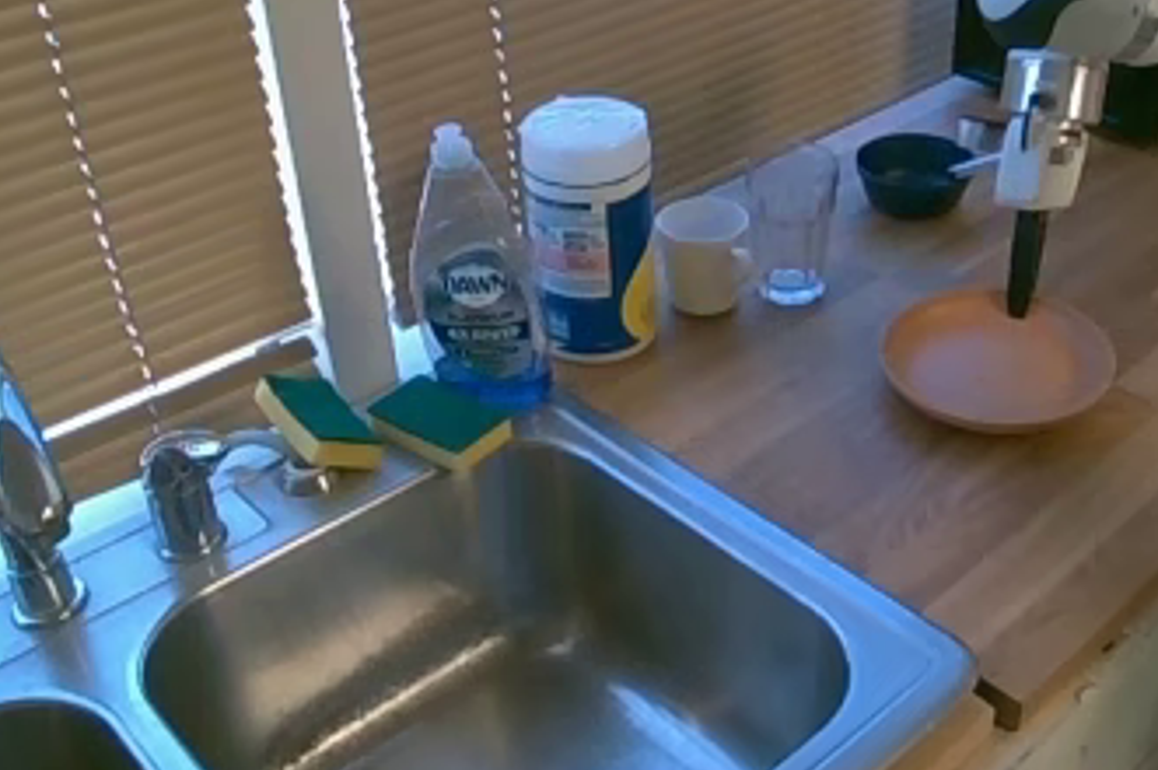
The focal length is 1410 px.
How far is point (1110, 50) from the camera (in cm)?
110.9
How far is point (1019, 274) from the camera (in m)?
1.238
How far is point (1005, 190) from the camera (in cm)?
115.1
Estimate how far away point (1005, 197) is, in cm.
115.2
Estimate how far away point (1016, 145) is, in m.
1.146
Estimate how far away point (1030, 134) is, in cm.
114.5
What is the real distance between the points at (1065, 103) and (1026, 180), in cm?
9.1
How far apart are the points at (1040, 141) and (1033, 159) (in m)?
0.015
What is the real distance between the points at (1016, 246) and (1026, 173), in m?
0.108
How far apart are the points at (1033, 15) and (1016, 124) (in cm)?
11.7
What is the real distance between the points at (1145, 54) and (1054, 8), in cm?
11.6
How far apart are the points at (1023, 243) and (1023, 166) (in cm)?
10.7
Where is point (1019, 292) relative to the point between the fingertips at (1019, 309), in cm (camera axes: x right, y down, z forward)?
-0.2, -1.6, -1.1
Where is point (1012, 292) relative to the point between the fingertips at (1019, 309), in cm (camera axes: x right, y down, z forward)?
-0.8, -1.6, -0.8
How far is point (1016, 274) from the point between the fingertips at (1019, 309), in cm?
3.5
